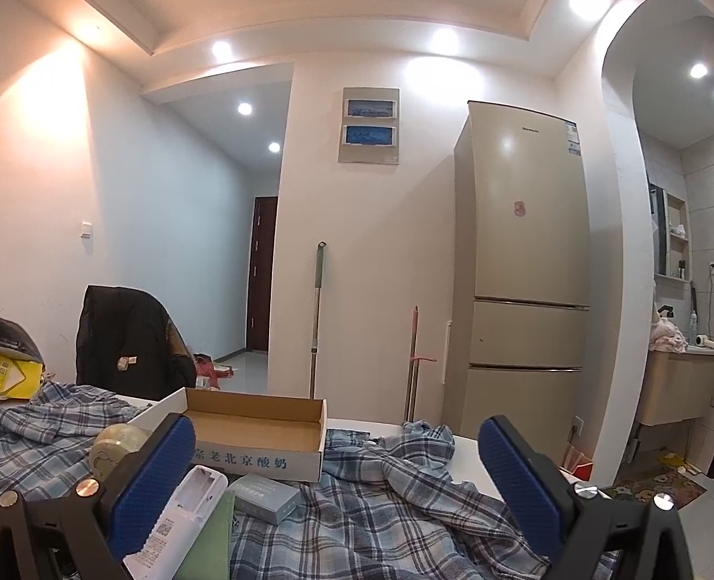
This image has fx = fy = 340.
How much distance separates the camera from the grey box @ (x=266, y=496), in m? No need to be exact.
0.27 m
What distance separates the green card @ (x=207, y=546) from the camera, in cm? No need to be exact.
18 cm
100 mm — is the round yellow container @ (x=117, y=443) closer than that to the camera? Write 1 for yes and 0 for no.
0
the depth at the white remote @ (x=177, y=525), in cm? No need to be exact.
18 cm
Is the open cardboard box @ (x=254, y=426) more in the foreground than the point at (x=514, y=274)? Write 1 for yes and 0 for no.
1
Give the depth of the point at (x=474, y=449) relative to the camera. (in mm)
452 mm
